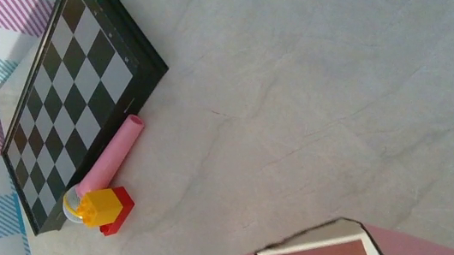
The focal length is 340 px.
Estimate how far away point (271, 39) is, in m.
0.289
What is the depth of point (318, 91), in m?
0.268
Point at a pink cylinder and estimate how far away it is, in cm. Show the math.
Location: (98, 177)
Opposite edges: (103, 152), (120, 165)
Size in pixels = sqrt((120 - 103)^2 + (165 - 152)^2) = 21 px
Physical size ≈ 2.7 cm
Distance from the camera = focal length * physical size / size in pixels = 340 * 2.7 / 21 = 43.7 cm
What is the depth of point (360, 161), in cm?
25.2
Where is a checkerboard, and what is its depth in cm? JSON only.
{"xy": [97, 68], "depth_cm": 38.9}
